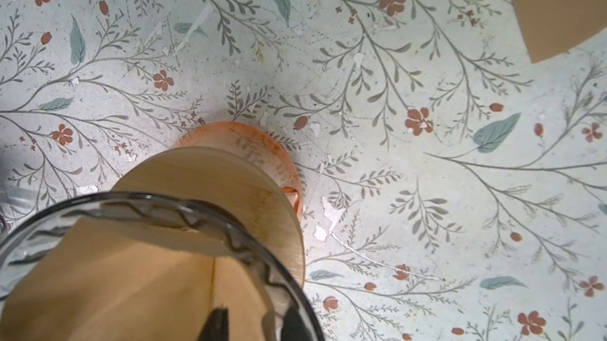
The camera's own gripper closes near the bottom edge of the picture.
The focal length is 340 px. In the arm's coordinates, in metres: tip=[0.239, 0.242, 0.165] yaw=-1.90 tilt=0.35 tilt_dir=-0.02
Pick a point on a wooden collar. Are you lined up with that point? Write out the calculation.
Wooden collar: at (223, 199)
Spot straight below the gripper: (265, 238)
Offset right in the picture ~ -0.018 m
Offset up in the picture ~ 0.016 m
Picture right, in the arm's axes = (cos(yaw), sin(yaw)) = (cos(-1.90), sin(-1.90)) = (-0.323, -0.946)
Picture up, in the arm's axes = (-sin(yaw), cos(yaw)) = (0.946, -0.323)
Move = offset right * picture right + offset up * picture up = -0.018 * (-0.323, -0.946) + 0.016 * (0.946, -0.323) = (0.021, 0.012) m
Target = tip + move = (0.239, 0.242) + (0.021, 0.012) = (0.260, 0.254) m
Distance to move = sqrt(0.021**2 + 0.012**2) = 0.024 m
Lined up (within 0.02 m)? 0.024 >= 0.02, so no
